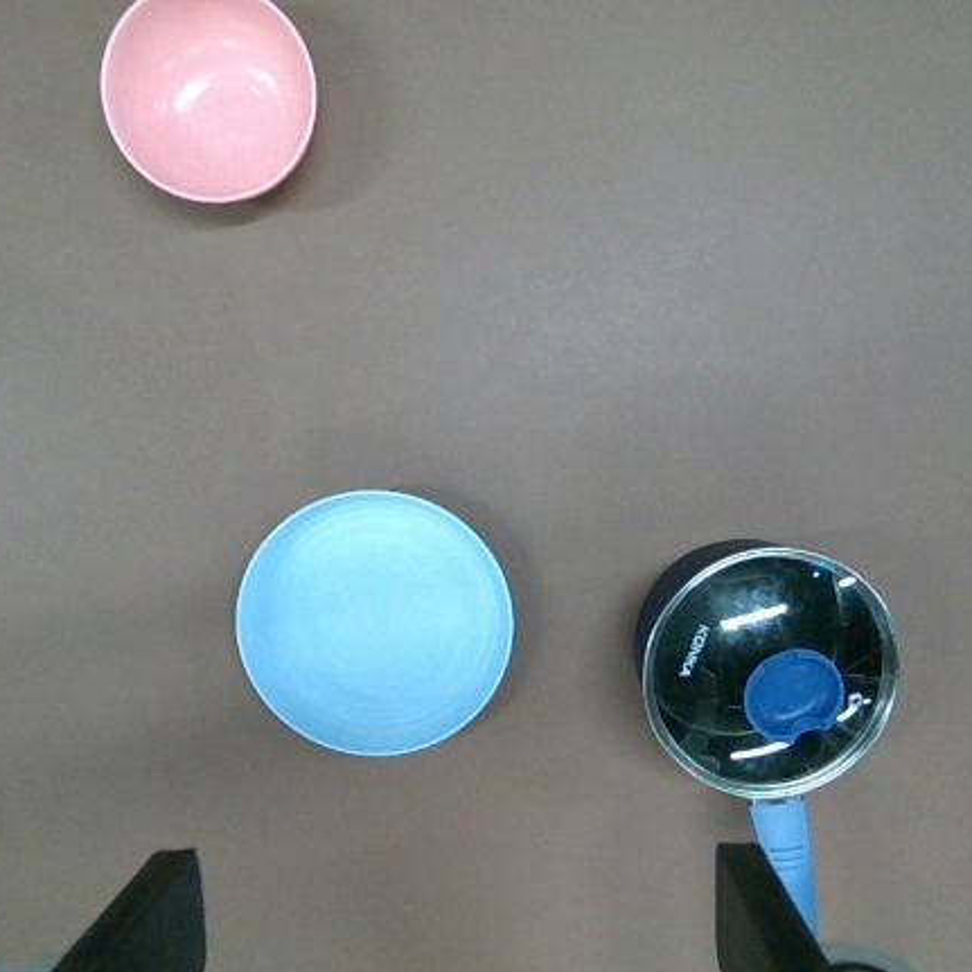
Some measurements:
For this image, determine the depth of the blue plate at (373, 603).
(A) 34.5 cm (B) 65.2 cm
B
What's the minimum gripper opening that fits around the blue plate at (373, 603)?
(A) 40.5 cm (B) 82.5 cm (C) 168.0 cm (D) 19.9 cm
D
How far does the pink plate at (208, 80) lie from the point of view of this shot?
(A) 33.7 cm (B) 19.0 cm (C) 59.7 cm
C
